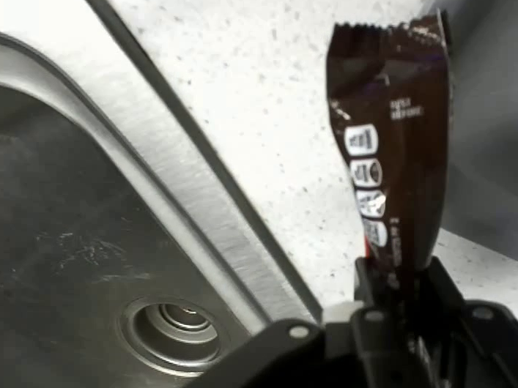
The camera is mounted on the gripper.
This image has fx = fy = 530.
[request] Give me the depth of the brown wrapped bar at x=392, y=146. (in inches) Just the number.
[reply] 4.9
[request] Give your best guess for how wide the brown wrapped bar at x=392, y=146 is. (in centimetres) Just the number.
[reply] 2.6
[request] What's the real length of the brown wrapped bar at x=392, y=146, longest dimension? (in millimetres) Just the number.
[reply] 64
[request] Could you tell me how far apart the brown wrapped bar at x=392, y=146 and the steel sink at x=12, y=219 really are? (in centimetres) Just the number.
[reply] 39.4
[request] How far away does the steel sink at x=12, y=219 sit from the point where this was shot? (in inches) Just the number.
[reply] 16.8
